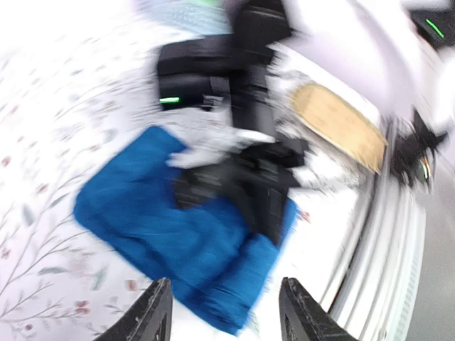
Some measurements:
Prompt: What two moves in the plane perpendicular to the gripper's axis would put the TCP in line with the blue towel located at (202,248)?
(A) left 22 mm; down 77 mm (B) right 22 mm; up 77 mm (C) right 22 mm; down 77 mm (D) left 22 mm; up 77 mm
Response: (A) left 22 mm; down 77 mm

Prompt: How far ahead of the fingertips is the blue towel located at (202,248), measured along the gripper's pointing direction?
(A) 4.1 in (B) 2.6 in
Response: (A) 4.1 in

